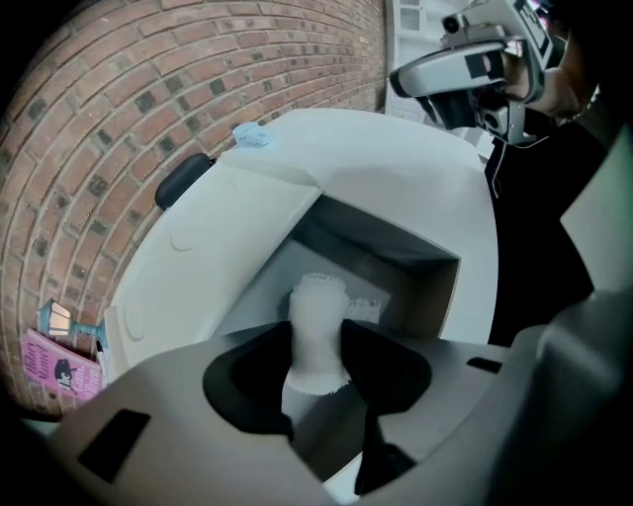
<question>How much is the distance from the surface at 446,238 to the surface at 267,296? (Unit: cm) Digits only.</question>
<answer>21.7</answer>
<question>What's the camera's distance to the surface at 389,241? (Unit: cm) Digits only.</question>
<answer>11.1</answer>
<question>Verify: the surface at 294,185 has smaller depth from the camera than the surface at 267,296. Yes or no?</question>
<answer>Yes</answer>
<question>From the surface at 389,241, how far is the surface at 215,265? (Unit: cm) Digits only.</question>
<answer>12.8</answer>
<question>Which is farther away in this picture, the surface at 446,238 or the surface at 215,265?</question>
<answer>surface at 446,238</answer>
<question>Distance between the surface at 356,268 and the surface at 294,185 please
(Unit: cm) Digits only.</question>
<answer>9.4</answer>
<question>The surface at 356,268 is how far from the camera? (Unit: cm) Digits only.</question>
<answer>14.2</answer>
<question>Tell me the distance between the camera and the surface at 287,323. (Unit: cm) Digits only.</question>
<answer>9.3</answer>
